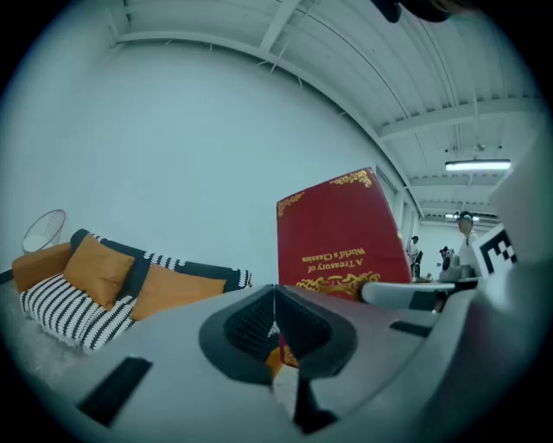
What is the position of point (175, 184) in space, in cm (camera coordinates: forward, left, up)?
(76.1, 70.1, 26.1)

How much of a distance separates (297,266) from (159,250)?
40.07 inches

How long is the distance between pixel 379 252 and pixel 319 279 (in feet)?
0.29

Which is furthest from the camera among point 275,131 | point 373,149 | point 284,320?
point 373,149

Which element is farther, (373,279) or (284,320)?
(373,279)

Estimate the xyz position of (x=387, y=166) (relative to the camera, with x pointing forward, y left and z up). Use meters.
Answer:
(1.949, -2.135, 1.070)

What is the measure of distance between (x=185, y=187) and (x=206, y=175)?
170 millimetres

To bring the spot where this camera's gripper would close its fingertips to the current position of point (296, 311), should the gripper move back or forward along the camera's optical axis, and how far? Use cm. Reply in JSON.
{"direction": "back", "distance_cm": 3.0}

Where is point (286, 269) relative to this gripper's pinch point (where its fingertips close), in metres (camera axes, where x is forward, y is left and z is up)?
(0.094, -0.008, -0.023)

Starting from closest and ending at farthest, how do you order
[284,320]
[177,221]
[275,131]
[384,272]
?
[284,320]
[384,272]
[177,221]
[275,131]

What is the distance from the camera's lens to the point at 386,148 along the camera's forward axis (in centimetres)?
158.5

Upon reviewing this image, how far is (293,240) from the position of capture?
0.21 m

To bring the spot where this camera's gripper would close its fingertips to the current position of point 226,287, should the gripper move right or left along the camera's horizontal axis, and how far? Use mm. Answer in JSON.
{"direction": "left", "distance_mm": 360}

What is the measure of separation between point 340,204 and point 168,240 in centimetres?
103.8

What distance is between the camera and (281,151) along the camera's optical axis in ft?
3.50

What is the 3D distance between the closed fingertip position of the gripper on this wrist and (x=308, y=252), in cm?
9.5

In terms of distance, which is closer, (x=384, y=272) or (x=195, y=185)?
(x=384, y=272)

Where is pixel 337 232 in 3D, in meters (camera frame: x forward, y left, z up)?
(0.180, -0.089, -0.015)

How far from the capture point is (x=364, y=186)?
0.17m

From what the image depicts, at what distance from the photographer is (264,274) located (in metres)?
1.06

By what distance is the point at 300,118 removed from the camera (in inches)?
44.56

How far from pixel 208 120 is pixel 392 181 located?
332.5 centimetres

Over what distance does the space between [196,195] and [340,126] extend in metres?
1.83

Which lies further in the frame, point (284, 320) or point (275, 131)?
point (275, 131)

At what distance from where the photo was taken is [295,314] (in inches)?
3.16

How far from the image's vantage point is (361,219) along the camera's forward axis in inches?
6.54

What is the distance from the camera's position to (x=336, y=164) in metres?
1.34
